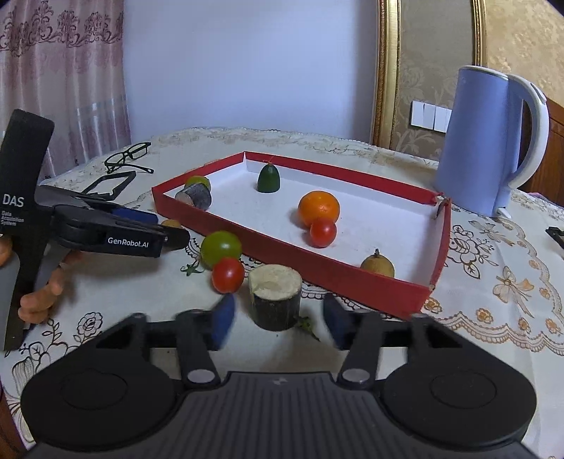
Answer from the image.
camera to point (445, 274) distance pls
[m] Digits only. 0.214
Find a red tomato and give the pixel. (227, 274)
Tell me the distance between the camera and the green tomato at (220, 247). [m] Digits only. 0.211
